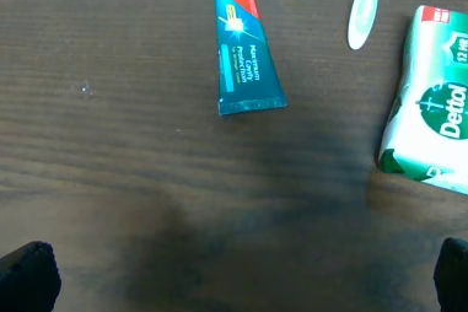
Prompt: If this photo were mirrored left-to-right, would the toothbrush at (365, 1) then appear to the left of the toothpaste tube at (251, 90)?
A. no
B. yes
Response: B. yes

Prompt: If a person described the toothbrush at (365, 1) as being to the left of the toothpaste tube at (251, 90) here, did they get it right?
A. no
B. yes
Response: A. no

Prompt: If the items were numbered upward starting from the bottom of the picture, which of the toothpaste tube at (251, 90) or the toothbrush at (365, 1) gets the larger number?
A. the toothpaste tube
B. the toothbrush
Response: B. the toothbrush

